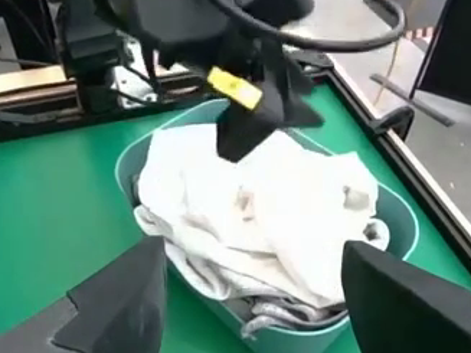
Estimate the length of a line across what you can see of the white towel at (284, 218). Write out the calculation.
True size ≈ 22.5 cm
Edges: (142, 204), (384, 228)
Apparent size = √((384 − 142)² + (228 − 204)²) = 243 px
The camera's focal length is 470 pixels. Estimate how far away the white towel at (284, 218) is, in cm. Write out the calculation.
Distance = focal length × true size ÷ apparent size = 470 × 22.5 ÷ 243 = 43.5 cm
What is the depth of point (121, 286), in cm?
7.8
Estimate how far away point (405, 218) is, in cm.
42.4
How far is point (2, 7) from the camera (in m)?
0.90
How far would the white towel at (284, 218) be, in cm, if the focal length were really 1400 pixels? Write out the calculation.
Distance = focal length × true size ÷ apparent size = 1400 × 22.5 ÷ 243 = 129.6 cm
